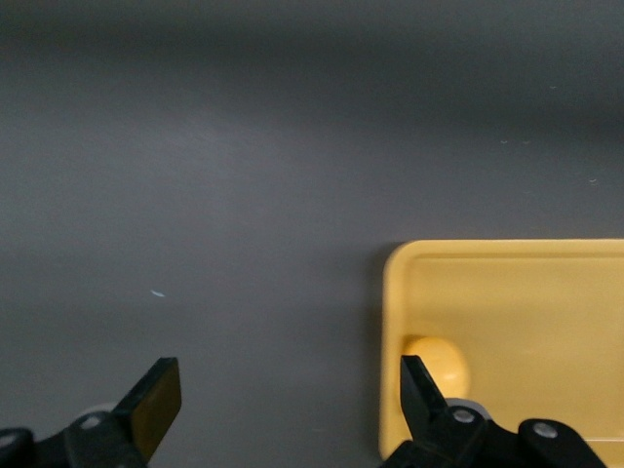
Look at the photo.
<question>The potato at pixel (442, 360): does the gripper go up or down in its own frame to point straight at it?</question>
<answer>down</answer>
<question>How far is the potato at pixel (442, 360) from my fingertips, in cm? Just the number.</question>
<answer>27.4</answer>
